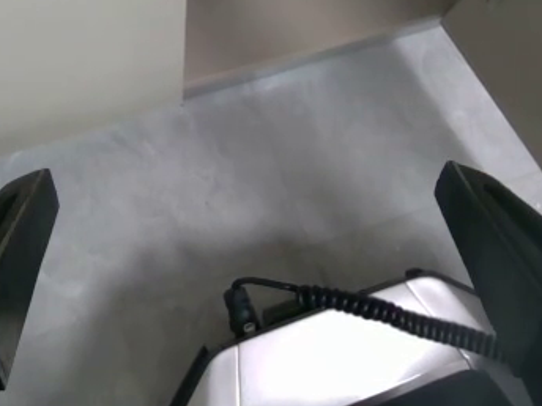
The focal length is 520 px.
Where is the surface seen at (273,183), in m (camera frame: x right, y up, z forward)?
(0.001, 0.029, 0.766)

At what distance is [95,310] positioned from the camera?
26.62 inches

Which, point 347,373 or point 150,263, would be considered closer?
point 347,373

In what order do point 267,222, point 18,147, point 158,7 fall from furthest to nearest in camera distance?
point 267,222, point 18,147, point 158,7

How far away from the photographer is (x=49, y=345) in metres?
0.66

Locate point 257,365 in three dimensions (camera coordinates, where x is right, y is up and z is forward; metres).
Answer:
(-0.013, -0.148, 0.465)

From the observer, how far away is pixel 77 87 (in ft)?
1.64

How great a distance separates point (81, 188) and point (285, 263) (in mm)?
312

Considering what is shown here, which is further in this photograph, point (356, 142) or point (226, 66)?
point (356, 142)

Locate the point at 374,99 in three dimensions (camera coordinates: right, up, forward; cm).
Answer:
(15.8, 16.1, 82.8)

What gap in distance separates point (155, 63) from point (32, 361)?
0.42m

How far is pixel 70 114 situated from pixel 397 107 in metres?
0.51

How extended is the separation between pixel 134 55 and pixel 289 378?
0.34 meters

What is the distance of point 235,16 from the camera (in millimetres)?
637

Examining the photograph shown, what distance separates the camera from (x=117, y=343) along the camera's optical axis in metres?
0.67

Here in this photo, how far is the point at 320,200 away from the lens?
776 mm

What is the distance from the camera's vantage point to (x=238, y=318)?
0.51m

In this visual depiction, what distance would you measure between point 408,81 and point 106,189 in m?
0.50

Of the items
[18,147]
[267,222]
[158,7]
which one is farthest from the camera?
[267,222]

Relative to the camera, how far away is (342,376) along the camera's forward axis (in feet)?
1.58

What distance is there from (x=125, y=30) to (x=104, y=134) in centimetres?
31.5

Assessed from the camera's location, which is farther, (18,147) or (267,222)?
(267,222)

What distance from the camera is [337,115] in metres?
0.81
